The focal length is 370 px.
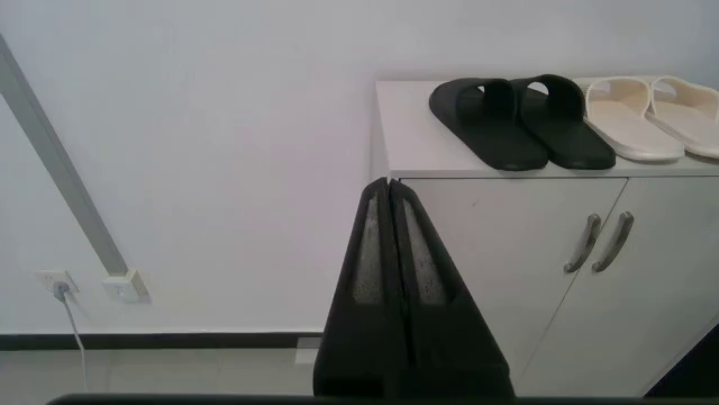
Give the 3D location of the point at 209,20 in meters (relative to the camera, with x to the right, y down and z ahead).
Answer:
(-0.191, -0.236, 0.463)

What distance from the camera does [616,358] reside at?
533 millimetres

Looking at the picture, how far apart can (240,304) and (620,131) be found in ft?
2.42

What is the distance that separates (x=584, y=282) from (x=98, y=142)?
0.70 meters

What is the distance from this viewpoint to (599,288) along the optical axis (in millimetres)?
430

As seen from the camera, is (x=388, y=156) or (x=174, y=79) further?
(x=174, y=79)

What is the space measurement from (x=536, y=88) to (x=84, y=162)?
0.67 m

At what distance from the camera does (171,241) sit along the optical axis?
0.68 metres

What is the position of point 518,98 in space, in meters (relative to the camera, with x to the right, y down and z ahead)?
(0.165, -0.111, 0.375)

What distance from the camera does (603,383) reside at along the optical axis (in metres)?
0.58

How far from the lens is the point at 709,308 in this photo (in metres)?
0.46

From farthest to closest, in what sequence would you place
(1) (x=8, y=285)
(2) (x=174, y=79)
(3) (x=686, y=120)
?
(1) (x=8, y=285) → (2) (x=174, y=79) → (3) (x=686, y=120)

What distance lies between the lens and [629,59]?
52.1cm

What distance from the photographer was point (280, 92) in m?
0.52

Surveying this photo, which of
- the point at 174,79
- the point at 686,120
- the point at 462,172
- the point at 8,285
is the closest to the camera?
the point at 462,172

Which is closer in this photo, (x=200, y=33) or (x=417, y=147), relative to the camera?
(x=417, y=147)

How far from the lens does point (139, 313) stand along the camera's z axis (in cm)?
80.3

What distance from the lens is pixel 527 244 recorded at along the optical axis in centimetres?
37.6

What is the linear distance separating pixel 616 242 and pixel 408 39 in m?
0.35

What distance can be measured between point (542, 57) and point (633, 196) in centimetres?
26.2

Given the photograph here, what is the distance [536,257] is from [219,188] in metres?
0.49

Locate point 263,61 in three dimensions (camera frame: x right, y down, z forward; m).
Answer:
(-0.129, -0.196, 0.495)

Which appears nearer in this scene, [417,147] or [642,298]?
[417,147]
